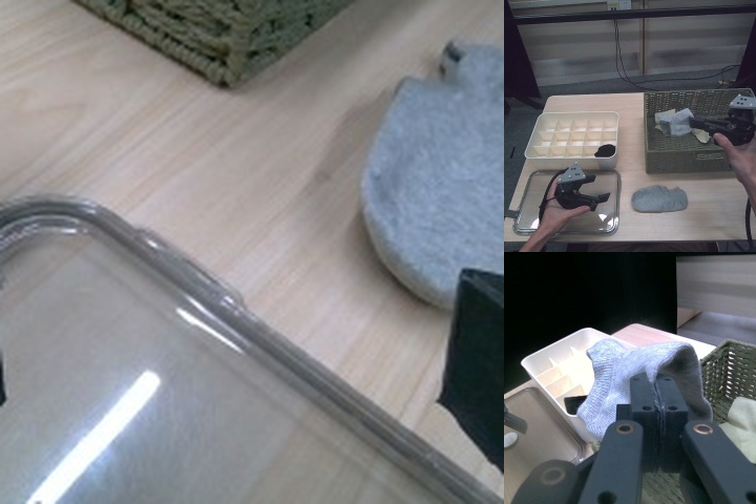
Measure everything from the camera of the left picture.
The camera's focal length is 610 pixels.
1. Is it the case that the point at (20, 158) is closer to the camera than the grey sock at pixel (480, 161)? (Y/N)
Y
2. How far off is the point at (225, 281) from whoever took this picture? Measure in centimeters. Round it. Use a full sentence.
The distance between the lens and the point at (225, 281) is 19 cm.
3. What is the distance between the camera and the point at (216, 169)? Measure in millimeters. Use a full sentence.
The point at (216, 169) lies at roughly 218 mm from the camera.
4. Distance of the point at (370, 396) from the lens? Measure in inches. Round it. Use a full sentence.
Measured from the camera, the point at (370, 396) is 7 in away.
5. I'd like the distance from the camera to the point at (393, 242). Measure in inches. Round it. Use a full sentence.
The range from the camera to the point at (393, 242) is 8 in.
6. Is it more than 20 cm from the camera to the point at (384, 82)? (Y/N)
Y
